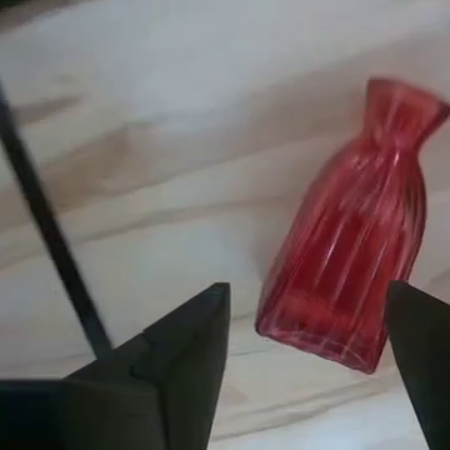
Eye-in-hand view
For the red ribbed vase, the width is 5.0 cm.
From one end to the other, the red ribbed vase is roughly 11.2 cm.
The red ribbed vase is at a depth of 15.7 cm.
